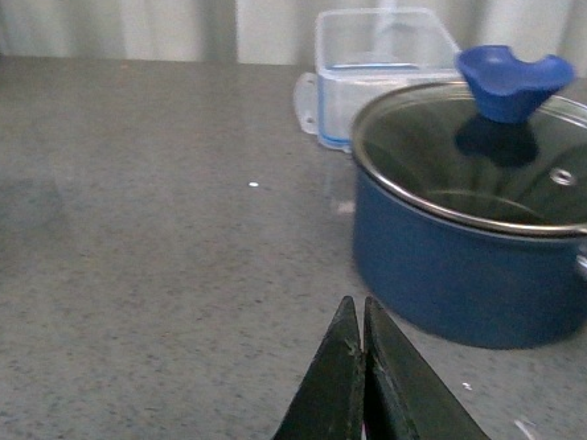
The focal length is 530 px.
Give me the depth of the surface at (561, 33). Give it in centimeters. approx. 60.0 cm
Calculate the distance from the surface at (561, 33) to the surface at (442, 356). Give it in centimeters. approx. 48.9 cm
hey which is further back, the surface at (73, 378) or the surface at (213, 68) the surface at (213, 68)
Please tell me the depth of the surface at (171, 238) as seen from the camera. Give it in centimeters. approx. 37.5 cm
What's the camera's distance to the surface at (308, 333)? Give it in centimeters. approx. 30.0 cm
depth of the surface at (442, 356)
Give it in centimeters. approx. 28.7 cm
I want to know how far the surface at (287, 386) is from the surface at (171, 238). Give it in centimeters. approx. 15.1 cm
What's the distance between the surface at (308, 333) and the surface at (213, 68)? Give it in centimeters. approx. 44.9 cm
